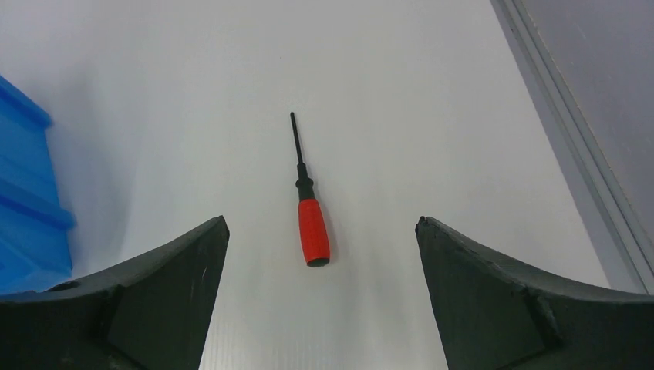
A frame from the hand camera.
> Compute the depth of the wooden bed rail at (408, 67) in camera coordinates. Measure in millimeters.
I don't see the wooden bed rail anywhere in the frame.
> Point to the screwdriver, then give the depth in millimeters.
(312, 223), 272mm
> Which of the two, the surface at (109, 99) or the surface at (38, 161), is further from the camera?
the surface at (109, 99)
